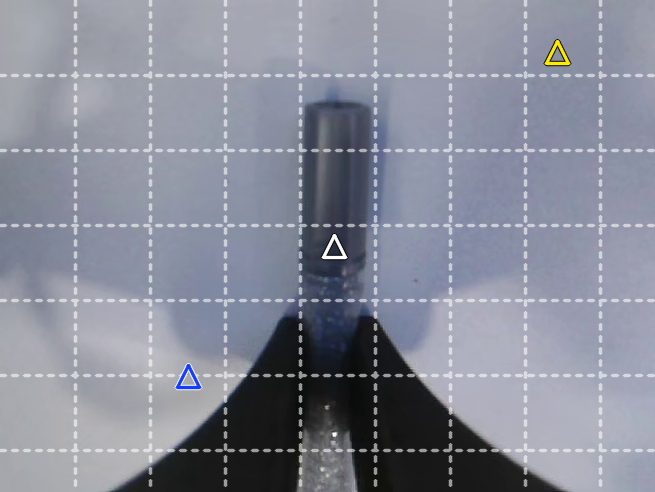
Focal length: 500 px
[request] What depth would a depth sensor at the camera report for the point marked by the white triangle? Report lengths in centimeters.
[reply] around 10.1 cm
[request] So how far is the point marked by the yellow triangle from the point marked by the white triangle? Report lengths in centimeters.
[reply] around 5.7 cm
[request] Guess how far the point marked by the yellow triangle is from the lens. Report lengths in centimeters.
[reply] around 9.7 cm
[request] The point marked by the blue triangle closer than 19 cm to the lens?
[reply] yes
